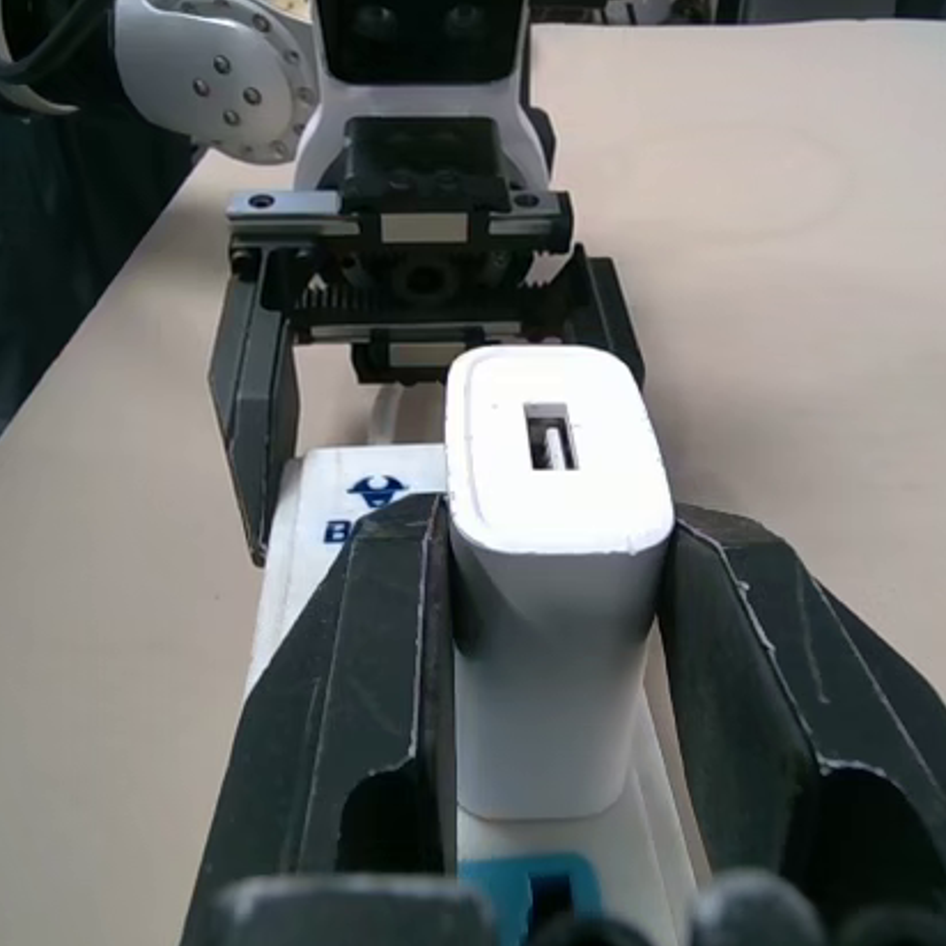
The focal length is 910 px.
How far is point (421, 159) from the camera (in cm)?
18.7
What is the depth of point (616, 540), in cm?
8.5
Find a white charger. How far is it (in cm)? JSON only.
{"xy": [559, 501], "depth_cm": 8.9}
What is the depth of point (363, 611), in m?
0.073
